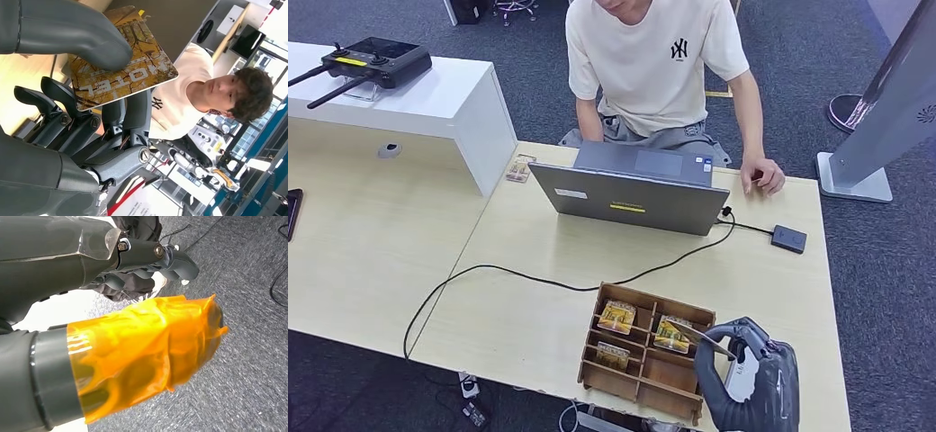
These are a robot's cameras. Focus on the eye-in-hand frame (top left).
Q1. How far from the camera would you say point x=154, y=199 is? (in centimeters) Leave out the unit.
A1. 624.3

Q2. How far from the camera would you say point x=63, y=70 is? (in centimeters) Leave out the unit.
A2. 49.9

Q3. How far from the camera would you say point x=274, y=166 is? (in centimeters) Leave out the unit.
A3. 370.2

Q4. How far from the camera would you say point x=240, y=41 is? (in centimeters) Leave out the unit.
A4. 292.0

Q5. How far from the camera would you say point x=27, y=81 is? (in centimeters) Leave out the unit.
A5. 43.5

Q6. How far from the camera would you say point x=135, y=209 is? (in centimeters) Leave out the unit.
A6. 624.9

